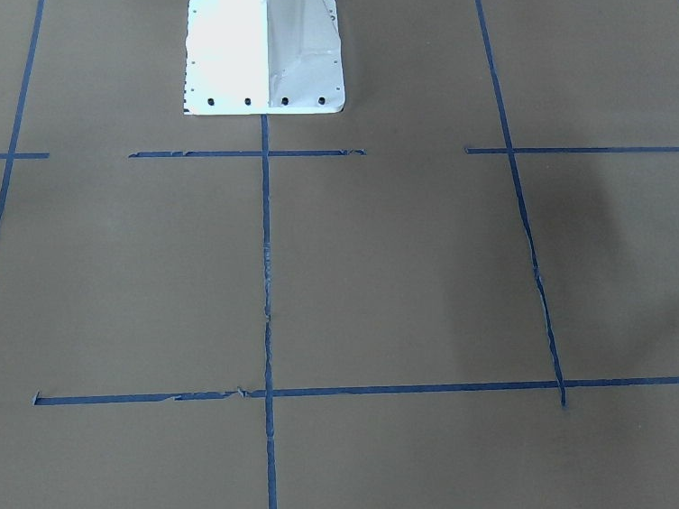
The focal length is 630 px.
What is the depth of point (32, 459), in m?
0.79
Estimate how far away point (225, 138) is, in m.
1.00
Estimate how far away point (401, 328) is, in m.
0.88
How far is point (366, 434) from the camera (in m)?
0.82
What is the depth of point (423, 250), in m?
0.94
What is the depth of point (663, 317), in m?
0.92
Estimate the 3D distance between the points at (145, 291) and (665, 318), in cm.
75.3
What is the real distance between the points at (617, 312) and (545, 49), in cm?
52.1
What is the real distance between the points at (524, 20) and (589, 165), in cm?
32.6
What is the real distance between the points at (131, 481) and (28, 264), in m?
0.35
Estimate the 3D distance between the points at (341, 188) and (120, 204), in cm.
33.9
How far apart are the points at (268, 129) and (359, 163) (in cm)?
15.9
